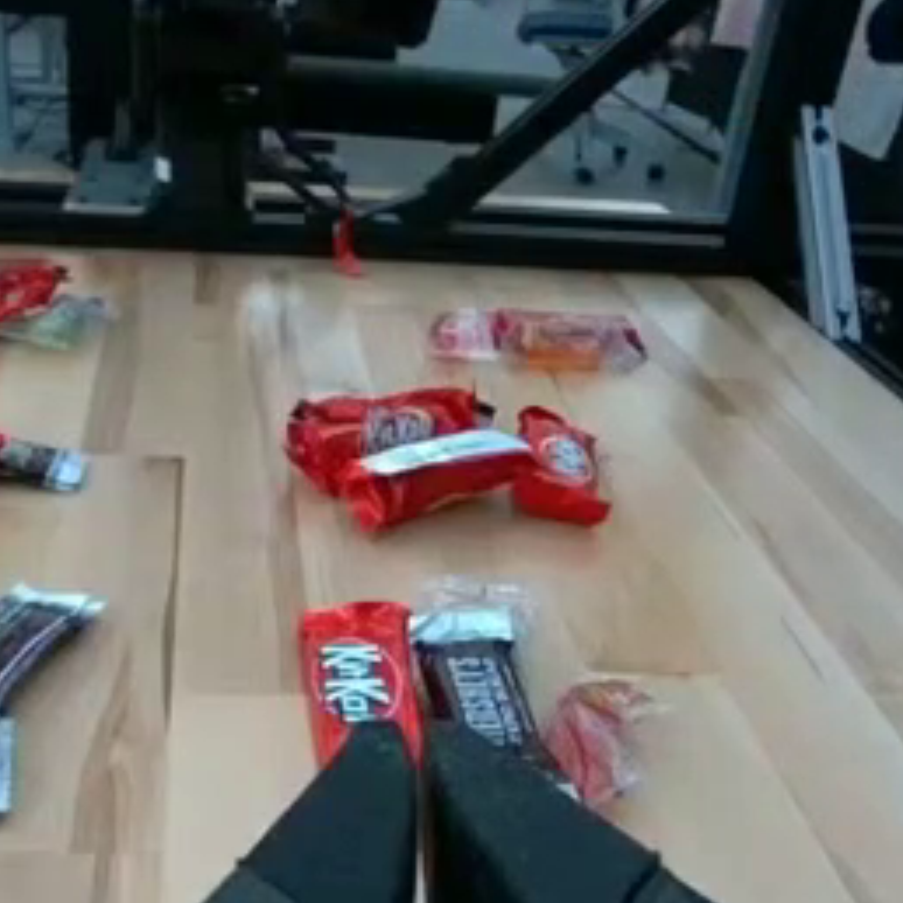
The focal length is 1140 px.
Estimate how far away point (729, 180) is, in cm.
72.5
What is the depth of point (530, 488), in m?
0.44
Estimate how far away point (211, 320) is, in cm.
60.0
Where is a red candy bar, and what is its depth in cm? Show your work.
Pixel: (362, 687)
Endpoints: (309, 691), (413, 676)
Apparent size = √((413 - 309)² + (691 - 676)²) = 105 px
Physical size ≈ 3.0 cm
Distance = focal length · physical size / apparent size = 1140 · 3.0 / 105 = 32.6 cm
